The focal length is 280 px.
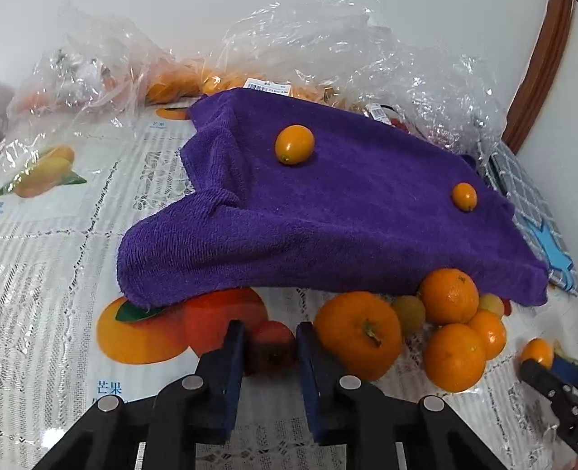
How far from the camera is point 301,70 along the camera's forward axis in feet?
1.112

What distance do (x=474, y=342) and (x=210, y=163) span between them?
184mm

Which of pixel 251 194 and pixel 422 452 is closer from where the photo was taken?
pixel 422 452

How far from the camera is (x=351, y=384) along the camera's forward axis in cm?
7.3

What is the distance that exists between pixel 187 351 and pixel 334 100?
1.141 ft

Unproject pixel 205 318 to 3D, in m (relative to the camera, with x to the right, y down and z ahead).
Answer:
(-0.039, 0.039, 0.123)

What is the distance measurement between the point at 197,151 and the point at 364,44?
346mm

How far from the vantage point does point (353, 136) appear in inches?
11.99

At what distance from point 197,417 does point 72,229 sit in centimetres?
14.0

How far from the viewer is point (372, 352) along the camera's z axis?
0.338 feet

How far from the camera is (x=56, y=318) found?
0.313 ft

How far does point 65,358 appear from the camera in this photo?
0.085 m

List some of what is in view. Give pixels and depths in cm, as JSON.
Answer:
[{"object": "dark red fruit", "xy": [272, 346], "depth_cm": 10.4}]

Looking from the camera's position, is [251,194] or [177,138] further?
[177,138]

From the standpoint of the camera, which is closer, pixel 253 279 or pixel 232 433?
pixel 232 433

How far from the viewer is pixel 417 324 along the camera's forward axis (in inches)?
5.42

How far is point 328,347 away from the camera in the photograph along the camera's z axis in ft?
0.353

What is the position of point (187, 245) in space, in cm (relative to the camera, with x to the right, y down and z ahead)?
(-4.5, 0.4, 11.7)
